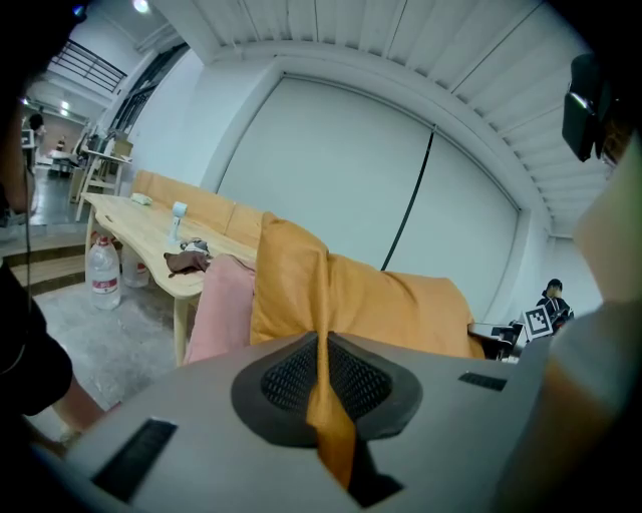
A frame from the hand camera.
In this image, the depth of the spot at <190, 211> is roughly 100.2 centimetres.
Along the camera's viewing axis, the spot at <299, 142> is 118.2 centimetres out.
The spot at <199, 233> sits 80.7 centimetres from the camera.
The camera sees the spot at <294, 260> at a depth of 12.3 centimetres.
